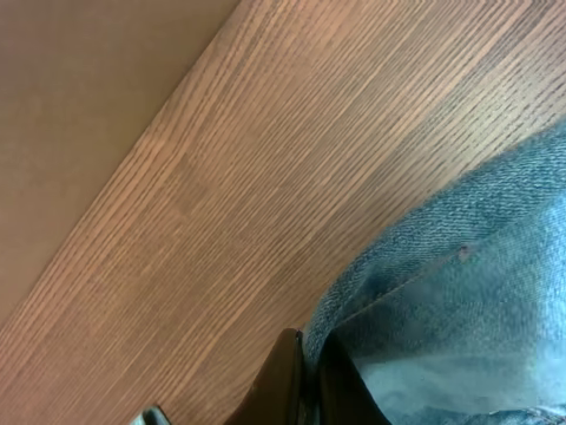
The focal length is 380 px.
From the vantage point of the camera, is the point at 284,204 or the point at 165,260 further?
the point at 165,260

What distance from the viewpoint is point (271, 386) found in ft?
0.214

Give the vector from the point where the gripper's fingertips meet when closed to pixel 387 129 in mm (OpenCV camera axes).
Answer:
(60, -87, 144)

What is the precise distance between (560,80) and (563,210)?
95 mm

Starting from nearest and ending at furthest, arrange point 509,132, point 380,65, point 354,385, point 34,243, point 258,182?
point 354,385 → point 509,132 → point 380,65 → point 258,182 → point 34,243

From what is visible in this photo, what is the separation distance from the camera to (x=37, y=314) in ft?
1.237

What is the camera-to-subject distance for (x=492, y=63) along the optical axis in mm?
213

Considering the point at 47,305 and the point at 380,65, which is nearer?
the point at 380,65

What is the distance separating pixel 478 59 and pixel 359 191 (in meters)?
0.105

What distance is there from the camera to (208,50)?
30.0 centimetres

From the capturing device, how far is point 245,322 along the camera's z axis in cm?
28.0

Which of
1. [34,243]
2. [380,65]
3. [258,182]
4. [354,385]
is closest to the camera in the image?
[354,385]

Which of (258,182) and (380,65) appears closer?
(380,65)

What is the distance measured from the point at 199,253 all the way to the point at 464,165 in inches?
7.76

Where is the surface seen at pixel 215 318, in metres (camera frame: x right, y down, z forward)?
(-0.050, 0.079, 0.291)

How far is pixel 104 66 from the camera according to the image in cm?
26.0

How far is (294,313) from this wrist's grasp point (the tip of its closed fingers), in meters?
0.173

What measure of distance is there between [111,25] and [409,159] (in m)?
0.201

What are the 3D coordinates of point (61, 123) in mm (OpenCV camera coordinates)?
(-150, -61, 271)

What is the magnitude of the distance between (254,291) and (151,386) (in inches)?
4.97

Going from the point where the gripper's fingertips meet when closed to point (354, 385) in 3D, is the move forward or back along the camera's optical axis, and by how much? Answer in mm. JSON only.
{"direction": "back", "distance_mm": 30}

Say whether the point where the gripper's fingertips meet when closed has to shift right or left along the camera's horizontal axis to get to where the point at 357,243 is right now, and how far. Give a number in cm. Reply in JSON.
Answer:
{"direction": "right", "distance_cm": 4.2}

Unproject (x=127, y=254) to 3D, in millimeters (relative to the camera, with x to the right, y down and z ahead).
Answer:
(-129, 35, 331)

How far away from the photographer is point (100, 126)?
29.4cm

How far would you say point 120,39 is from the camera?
0.252 metres

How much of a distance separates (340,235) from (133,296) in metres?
0.186

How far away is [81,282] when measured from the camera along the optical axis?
353 mm
